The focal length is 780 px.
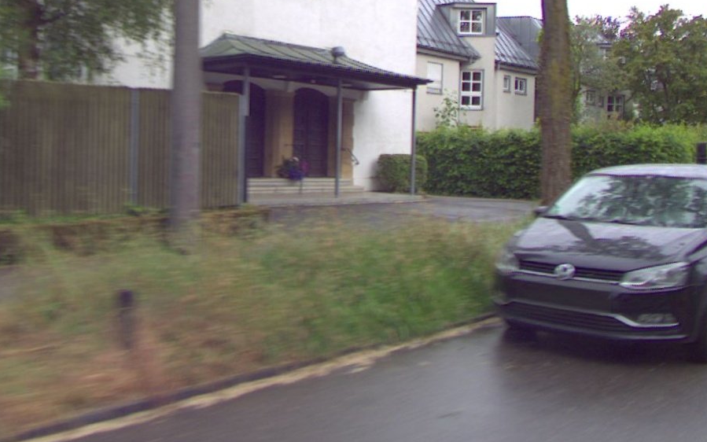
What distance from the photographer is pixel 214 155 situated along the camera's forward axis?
10974 millimetres

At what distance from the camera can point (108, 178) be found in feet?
31.4

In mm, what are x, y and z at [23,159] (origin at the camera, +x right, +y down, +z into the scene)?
(-3837, -672, 8598)

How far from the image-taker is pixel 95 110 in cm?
933

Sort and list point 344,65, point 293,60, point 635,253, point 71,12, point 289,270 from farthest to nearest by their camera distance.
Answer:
1. point 344,65
2. point 293,60
3. point 71,12
4. point 289,270
5. point 635,253

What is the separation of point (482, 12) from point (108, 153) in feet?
101

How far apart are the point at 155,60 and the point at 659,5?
129 feet

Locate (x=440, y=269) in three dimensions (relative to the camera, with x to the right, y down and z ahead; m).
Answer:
(0.80, 0.44, 7.93)

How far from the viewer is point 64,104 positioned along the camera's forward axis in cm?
898

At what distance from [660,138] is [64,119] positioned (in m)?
18.6

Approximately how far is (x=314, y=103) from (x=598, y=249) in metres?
15.7

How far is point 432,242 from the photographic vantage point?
24.2ft

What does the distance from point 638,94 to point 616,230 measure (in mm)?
43748

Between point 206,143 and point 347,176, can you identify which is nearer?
point 206,143

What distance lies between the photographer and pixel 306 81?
20625 millimetres

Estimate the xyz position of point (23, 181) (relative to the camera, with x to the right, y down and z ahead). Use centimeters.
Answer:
(-384, -42, 861)

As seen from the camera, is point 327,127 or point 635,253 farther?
point 327,127

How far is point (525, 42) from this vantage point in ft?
140

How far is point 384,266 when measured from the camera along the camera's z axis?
7092 mm

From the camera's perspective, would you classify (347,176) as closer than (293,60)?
No

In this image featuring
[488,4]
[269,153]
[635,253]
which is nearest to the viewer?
[635,253]

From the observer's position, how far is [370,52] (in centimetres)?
2277

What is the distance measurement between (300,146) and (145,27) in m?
9.01
